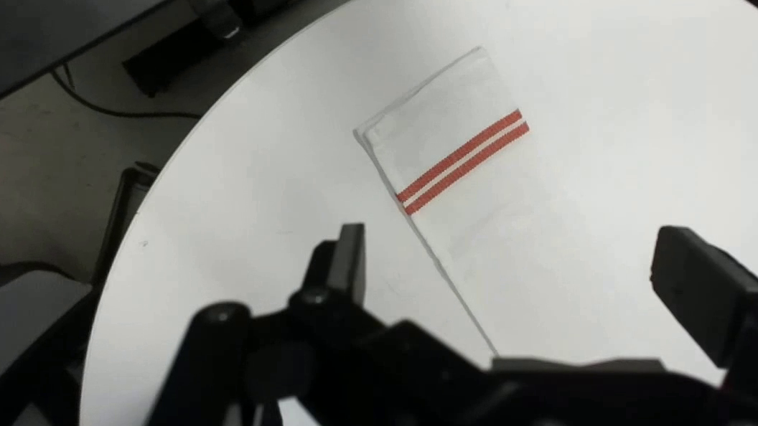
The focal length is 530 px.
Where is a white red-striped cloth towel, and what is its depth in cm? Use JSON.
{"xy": [447, 141], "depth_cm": 51.5}
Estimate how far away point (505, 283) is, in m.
0.525
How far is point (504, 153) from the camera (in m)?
0.527
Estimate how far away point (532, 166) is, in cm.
52.9
